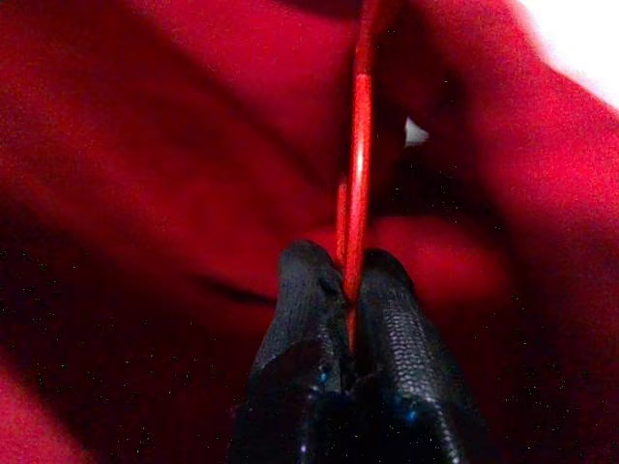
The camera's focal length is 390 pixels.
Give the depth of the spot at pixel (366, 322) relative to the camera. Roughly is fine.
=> It's 3 inches away.
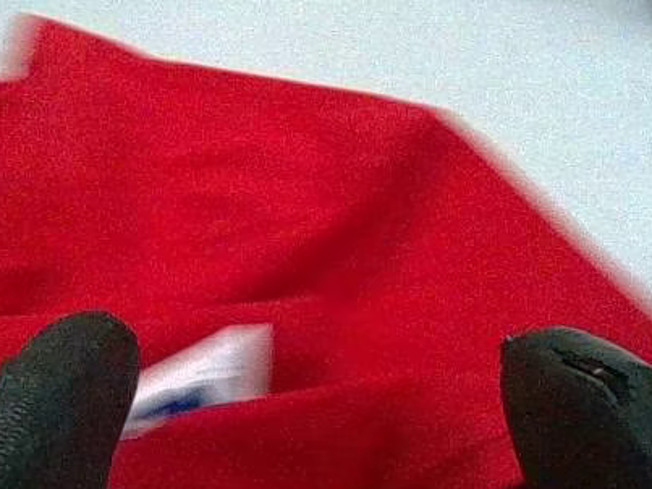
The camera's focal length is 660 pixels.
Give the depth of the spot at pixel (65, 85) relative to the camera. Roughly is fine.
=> It's 10 inches away.
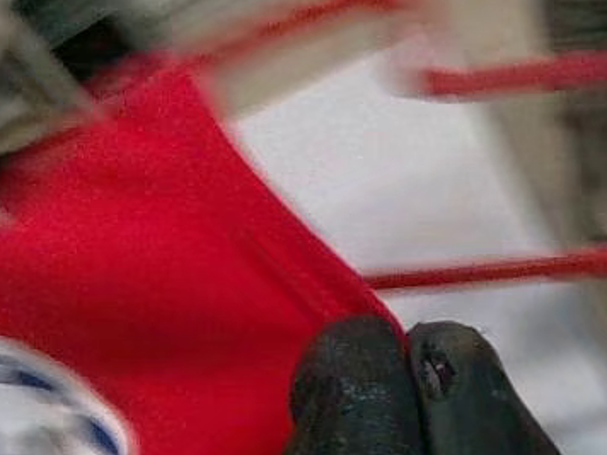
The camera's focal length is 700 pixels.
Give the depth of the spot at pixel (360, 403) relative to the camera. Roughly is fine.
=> It's 3 inches away.
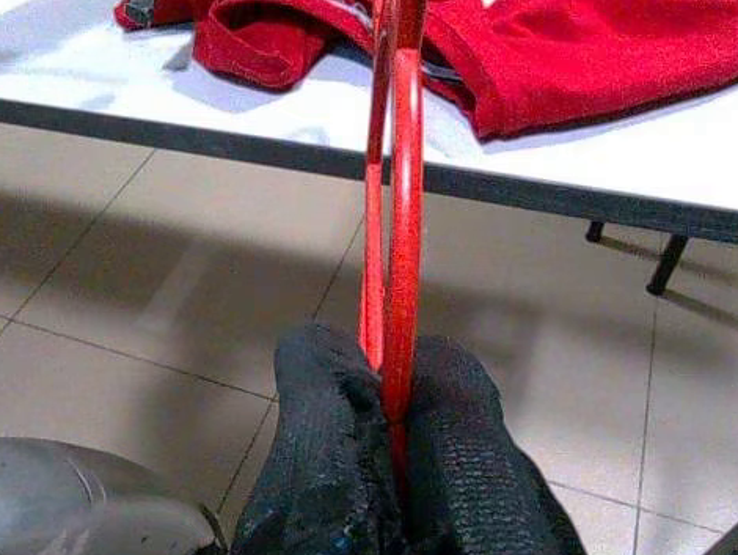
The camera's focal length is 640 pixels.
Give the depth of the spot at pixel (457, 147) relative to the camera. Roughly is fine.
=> It's 11 inches away.
